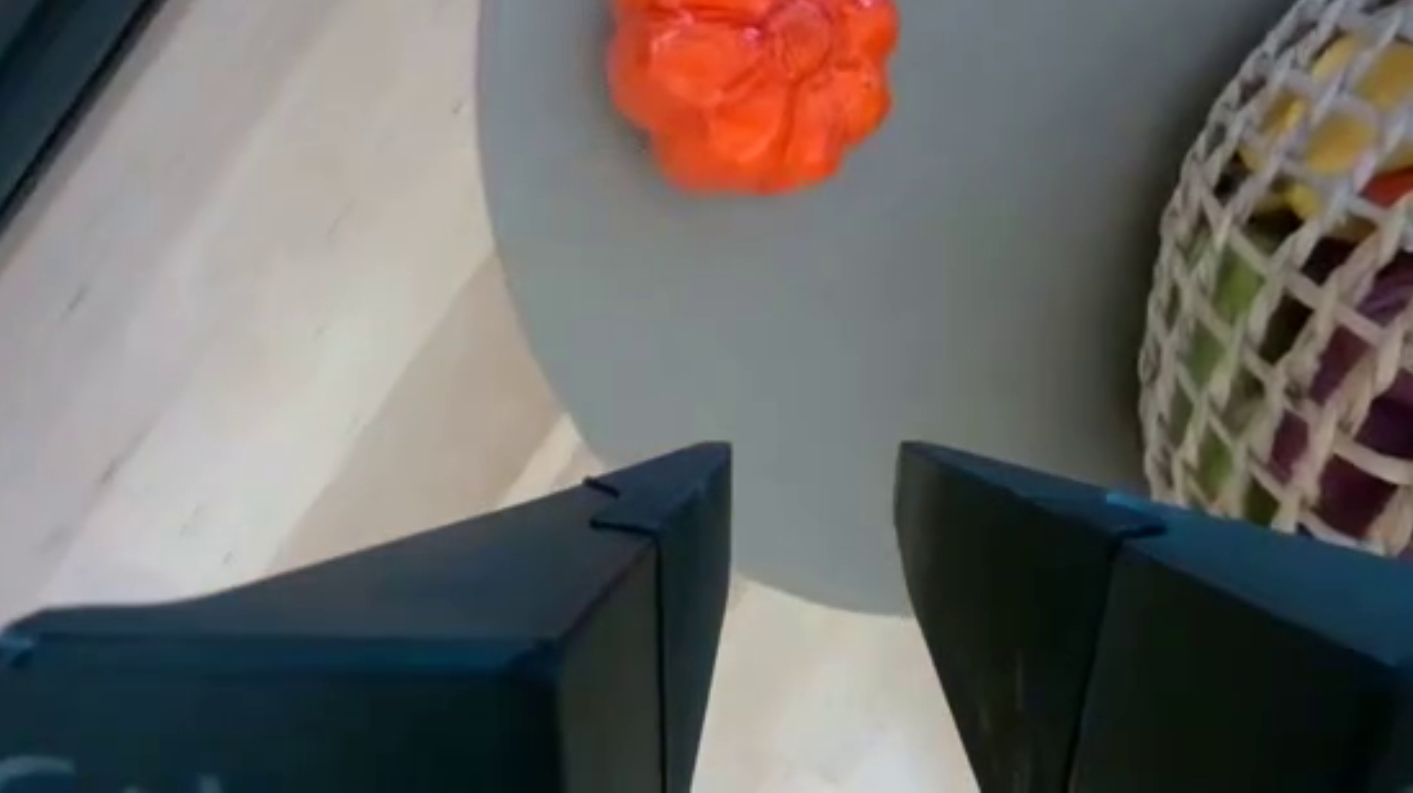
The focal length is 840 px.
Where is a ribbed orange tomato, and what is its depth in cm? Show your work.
Pixel: (760, 27)
Edge pixels: (613, 23), (893, 44)
Size in the image = √((893 - 613)² + (44 - 23)²) = 281 px
Physical size ≈ 7.2 cm
Depth = focal length · physical size / size in the image = 840 · 7.2 / 281 = 21.5 cm
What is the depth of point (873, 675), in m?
0.327
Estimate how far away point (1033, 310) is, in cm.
30.9
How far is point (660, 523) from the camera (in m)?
0.067
